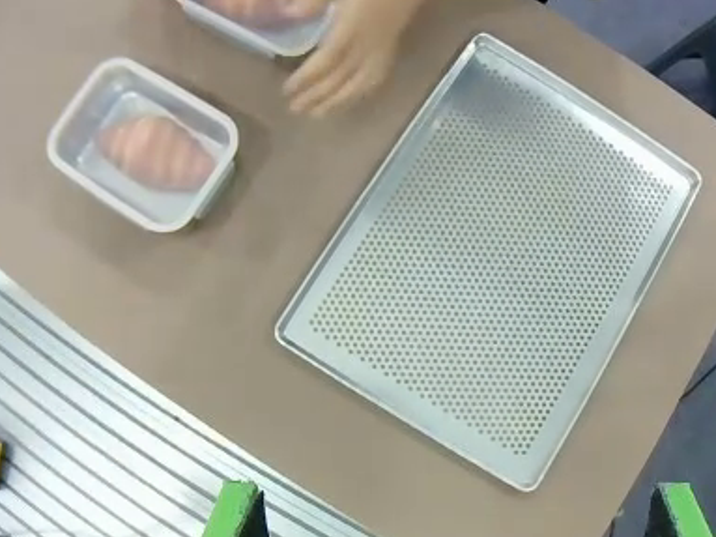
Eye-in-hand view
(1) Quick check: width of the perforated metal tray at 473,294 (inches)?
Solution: around 12.1 inches
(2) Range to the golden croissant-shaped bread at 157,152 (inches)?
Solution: around 24.7 inches
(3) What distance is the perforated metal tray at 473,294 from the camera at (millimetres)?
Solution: around 691 millimetres
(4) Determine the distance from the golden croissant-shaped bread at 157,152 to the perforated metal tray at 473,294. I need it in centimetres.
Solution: around 35.5 centimetres
